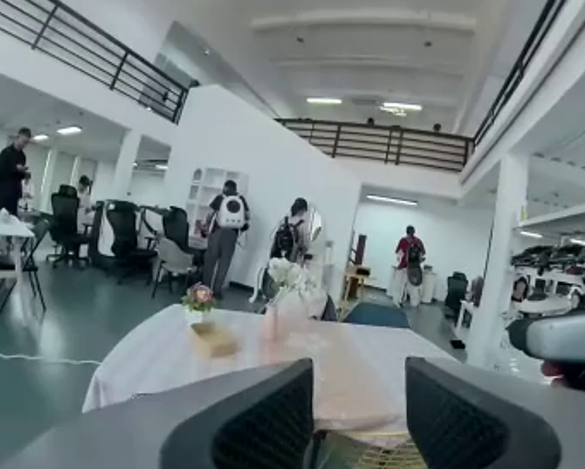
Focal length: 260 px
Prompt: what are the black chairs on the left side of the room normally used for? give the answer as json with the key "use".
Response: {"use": "sitting on"}

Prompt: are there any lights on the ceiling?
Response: yes, there are lights on the ceiling.

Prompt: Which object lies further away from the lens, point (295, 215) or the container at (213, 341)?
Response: point (295, 215)

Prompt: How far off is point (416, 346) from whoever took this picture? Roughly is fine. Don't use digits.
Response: three feet

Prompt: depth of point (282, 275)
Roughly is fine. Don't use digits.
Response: three feet

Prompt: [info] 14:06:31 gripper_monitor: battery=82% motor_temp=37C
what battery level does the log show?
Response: the log shows a battery level of 82%.

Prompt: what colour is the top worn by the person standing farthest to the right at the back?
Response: their top is red.

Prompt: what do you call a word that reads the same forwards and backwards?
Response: a palindrome

